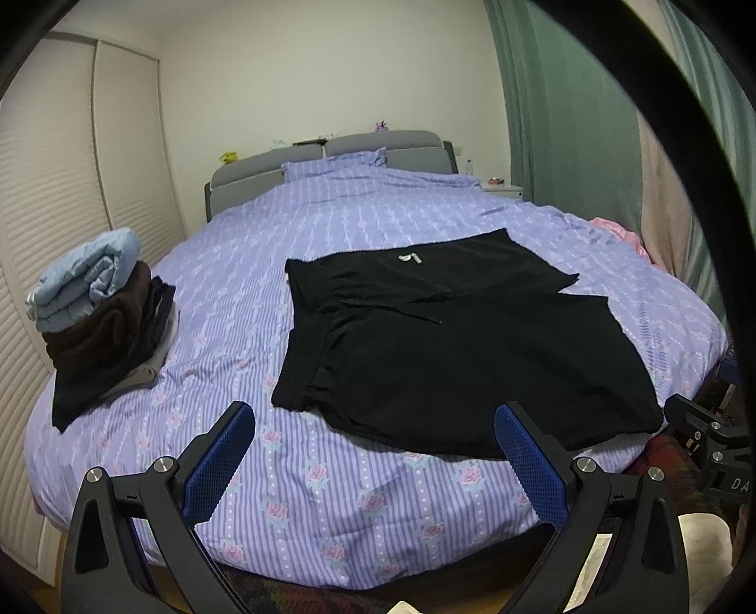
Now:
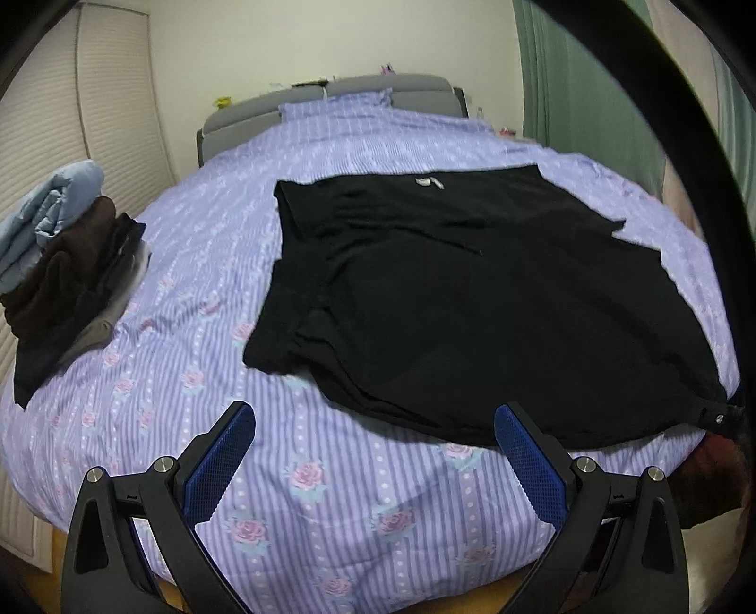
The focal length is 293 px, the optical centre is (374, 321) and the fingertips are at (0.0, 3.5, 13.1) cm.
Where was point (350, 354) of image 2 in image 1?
[344, 397]
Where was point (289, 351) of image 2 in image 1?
[304, 396]
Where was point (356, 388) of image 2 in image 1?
[347, 417]
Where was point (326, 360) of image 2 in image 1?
[329, 401]
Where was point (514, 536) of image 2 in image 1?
[457, 517]
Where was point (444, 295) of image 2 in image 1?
[408, 357]
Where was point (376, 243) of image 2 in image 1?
[362, 320]
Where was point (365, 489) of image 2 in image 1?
[354, 480]
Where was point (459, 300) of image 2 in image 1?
[419, 360]
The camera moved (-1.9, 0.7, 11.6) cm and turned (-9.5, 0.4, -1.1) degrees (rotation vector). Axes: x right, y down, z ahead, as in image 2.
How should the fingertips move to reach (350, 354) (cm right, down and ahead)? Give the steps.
Match in image 1: (344, 397)
Lens distortion: small
Corrected for the turn = (344, 397) rotated by (9.5, -0.4, 1.1) degrees = (342, 346)
Shift in x = 342 - 350 = -8 px, too small to triangulate
Estimated depth ~ 20.5 cm
Right of the camera = (x - centre x) * depth / focal length = (350 - 374) * 20.5 / 293 = -1.7 cm
Down from the camera = (y - centre y) * depth / focal length = (354 - 321) * 20.5 / 293 = 2.3 cm
From the fingertips = (right, down, depth) - fingertips = (-1.7, 2.3, 20.5) - (0.0, 3.5, 13.1) = (-1.7, -1.2, 7.4) cm
Between the fingers? no
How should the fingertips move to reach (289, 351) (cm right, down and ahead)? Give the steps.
Match in image 1: (304, 396)
Lens distortion: too large to triangulate
Estimated depth ~ 21.6 cm
Right of the camera ~ -6.4 cm
Down from the camera ~ 2.3 cm
From the fingertips = (right, down, depth) - fingertips = (-6.4, 2.3, 21.6) - (0.0, 3.5, 13.1) = (-6.4, -1.2, 8.5) cm
Between the fingers? no
